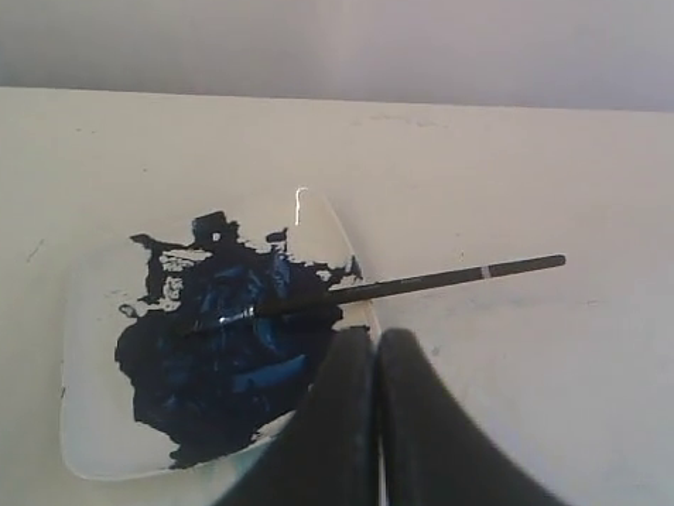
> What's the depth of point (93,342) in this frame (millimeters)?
585 millimeters.
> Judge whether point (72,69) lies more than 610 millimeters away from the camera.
Yes.
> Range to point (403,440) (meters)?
0.085 meters.
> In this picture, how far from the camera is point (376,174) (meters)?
0.678 meters.
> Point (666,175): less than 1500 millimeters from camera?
Yes.
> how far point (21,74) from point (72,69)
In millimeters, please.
88 millimeters.
